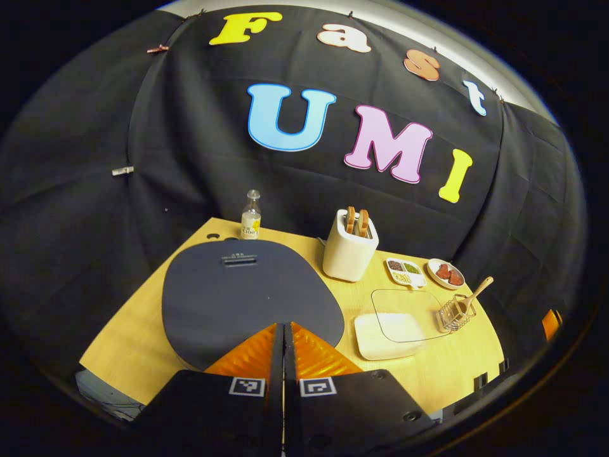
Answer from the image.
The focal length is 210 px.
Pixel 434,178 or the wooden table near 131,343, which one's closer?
the wooden table near 131,343
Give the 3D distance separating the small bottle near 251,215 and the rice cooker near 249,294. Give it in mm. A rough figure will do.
457 mm
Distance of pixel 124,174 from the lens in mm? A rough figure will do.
571 mm
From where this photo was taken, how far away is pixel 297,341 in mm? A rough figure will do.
112 mm
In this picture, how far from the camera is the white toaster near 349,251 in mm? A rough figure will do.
531 mm
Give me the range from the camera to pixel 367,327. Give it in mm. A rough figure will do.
413 mm
